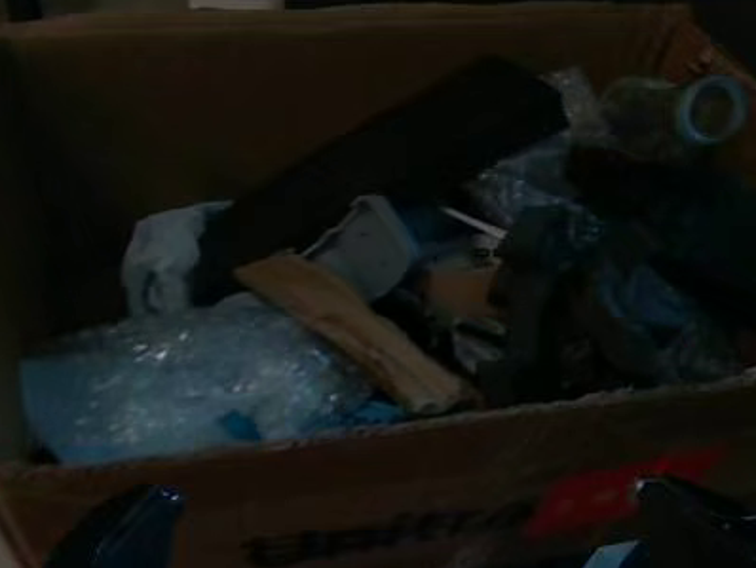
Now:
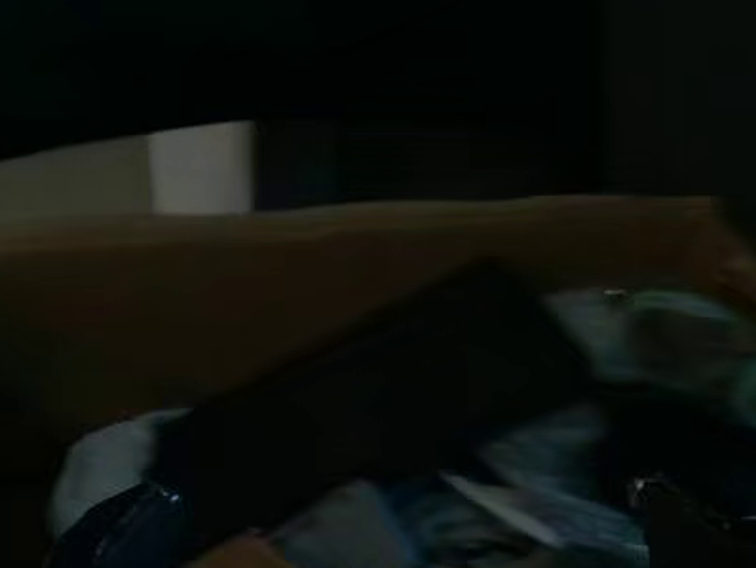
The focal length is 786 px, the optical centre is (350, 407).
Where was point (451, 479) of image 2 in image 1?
[448, 211]
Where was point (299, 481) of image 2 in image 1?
[325, 212]
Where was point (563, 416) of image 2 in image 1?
[537, 146]
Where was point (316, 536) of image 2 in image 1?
[339, 248]
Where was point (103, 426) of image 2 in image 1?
[162, 210]
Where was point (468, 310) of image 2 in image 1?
[466, 90]
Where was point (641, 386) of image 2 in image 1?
[609, 149]
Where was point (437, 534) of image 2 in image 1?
[436, 249]
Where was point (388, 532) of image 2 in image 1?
[395, 231]
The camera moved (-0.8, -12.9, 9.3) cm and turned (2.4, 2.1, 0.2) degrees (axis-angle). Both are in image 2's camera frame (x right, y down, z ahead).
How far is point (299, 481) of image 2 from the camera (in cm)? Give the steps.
In image 1: (325, 212)
Lens distortion: small
Without the rotation = (325, 212) rotated by (-2.4, -2.1, -0.2) degrees = (296, 246)
Parallax in y = 246 - 481 = -235 px
Pixels from centre = 246 - 407 = -161 px
Depth = (focal length · move down - pixels from centre · move ahead) / parallax = (786 · (-12.9) - (-161) · 9.3) / (-235) = (-10139.4 - (-1497.3)) / (-235) = -8642.1 / (-235) = 36.8 cm
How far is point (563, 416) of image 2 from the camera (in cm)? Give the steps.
In image 1: (537, 146)
Lens distortion: small
Without the rotation = (537, 146) rotated by (-2.4, -2.1, -0.2) degrees = (504, 183)
Parallax in y = 183 - 416 = -233 px
Pixels from centre = 183 - 407 = -224 px
Depth = (focal length · move down - pixels from centre · move ahead) / parallax = (786 · (-12.9) - (-224) · 9.3) / (-233) = (-10139.4 - (-2083.2)) / (-233) = -8056.2 / (-233) = 34.6 cm
